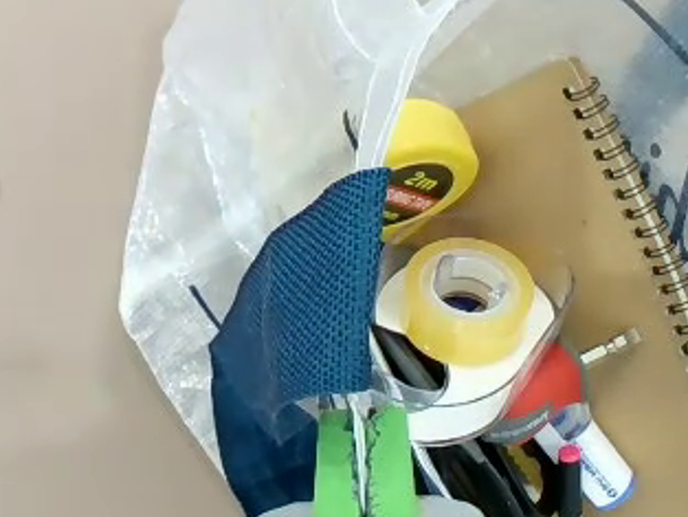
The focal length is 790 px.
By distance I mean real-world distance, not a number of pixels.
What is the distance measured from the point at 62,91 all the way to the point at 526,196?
0.23 metres

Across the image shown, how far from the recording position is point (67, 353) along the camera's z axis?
0.33 meters

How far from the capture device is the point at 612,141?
199mm

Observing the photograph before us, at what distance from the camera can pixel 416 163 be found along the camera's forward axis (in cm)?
19.6

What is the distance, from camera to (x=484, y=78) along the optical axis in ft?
0.70

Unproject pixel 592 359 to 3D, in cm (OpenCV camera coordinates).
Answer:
(7.3, 3.0, 22.3)

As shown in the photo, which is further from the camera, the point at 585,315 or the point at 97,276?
the point at 97,276

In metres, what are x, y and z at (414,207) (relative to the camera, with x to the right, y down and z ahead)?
(0.019, -0.014, 0.212)

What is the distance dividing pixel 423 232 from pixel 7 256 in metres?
0.20

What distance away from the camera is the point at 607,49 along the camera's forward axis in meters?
0.19

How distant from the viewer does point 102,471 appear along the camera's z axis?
1.069ft

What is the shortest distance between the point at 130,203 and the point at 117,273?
0.03m

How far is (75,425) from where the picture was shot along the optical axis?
0.33m

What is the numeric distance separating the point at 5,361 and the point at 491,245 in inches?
8.76

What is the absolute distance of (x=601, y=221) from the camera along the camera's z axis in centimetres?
20.9

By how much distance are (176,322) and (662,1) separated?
0.764 feet

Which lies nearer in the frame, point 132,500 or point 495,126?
point 495,126

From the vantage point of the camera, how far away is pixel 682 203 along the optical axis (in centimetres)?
20.3

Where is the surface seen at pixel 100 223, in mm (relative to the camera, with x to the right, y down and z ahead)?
(-109, -16, 344)

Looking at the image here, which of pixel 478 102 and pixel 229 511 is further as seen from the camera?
pixel 229 511

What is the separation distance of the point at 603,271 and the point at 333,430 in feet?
0.36
